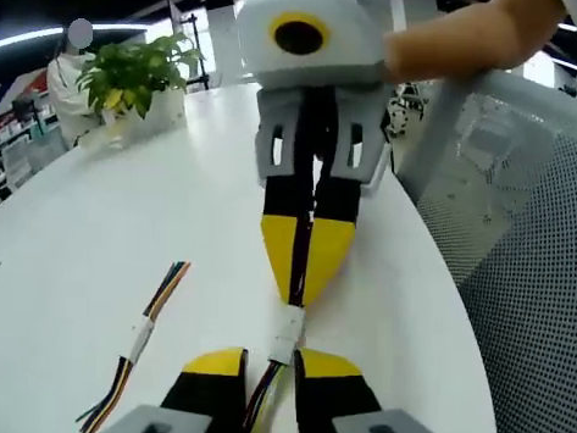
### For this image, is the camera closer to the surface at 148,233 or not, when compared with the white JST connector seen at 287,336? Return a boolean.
False

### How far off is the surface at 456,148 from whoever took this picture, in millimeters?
239

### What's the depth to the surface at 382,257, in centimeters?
19.1

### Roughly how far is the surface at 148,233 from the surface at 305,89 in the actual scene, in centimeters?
21.0

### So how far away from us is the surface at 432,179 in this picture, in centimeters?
27.0

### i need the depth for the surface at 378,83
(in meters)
0.132

